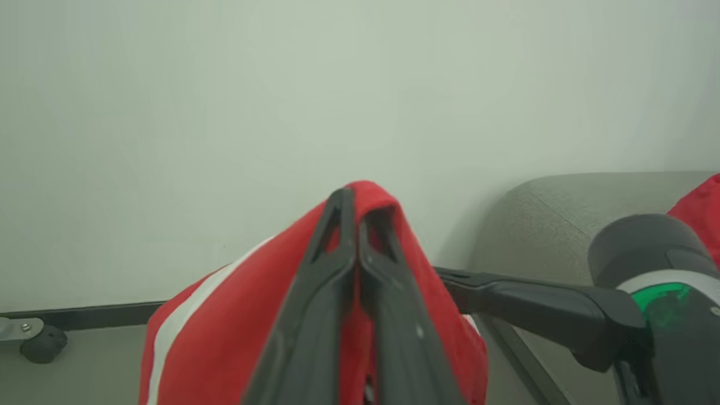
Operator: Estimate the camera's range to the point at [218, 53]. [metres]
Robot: 0.564 metres
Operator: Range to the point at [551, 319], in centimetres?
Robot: 14.3 centimetres
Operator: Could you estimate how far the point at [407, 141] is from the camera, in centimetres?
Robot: 71.9 centimetres
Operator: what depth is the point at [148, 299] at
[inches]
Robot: 29.2 inches
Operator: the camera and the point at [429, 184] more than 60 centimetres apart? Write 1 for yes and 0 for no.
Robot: 1
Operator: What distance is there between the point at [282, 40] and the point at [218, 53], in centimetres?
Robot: 9.5 centimetres
